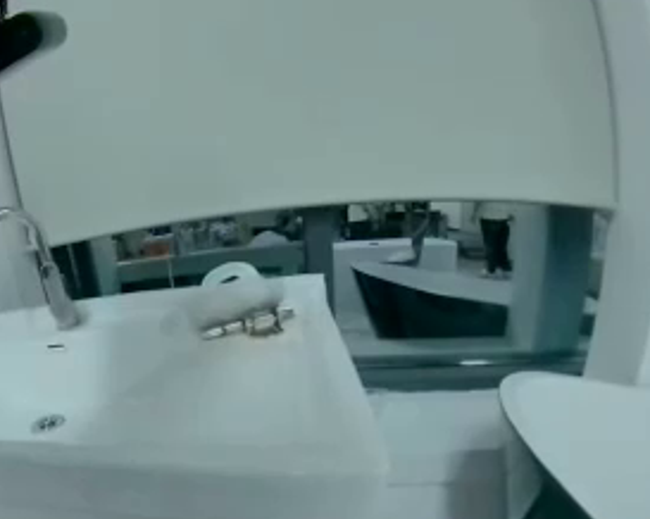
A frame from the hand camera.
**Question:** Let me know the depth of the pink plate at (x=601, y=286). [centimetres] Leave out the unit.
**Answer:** Not found

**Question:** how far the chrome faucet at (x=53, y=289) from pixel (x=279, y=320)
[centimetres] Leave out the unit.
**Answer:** 41.3

